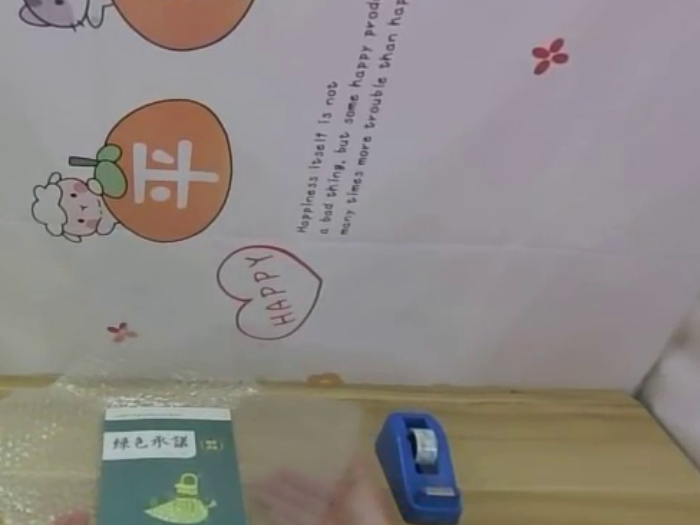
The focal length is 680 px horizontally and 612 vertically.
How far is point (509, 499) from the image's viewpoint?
2.487 ft

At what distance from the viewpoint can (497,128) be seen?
26.77 inches

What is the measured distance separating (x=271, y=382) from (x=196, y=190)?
0.30 m

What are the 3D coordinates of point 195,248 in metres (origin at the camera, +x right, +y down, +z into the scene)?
(-0.153, -0.016, 0.686)

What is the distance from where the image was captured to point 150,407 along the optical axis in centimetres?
73.5

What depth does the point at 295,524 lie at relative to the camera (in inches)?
24.68

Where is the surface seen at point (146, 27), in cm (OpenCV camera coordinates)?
(-16.4, -21.8, 54.8)

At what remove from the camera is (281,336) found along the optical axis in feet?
2.53

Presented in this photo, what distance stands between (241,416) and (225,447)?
49 mm

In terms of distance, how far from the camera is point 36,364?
0.73m

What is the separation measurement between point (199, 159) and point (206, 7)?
0.487 feet

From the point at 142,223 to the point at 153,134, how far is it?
4.05 inches

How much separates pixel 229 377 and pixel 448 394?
0.849 feet

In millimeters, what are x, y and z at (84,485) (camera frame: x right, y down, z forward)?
(-254, 247, 631)

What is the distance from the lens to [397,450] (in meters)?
0.71

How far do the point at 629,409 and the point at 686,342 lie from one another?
0.10 m

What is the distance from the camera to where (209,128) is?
0.61 metres

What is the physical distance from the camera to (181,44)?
56.3cm
